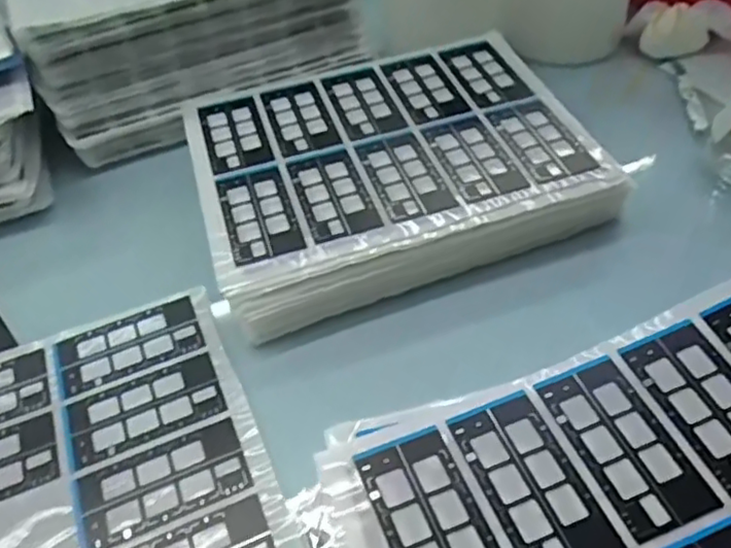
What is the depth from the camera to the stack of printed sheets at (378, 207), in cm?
50.2
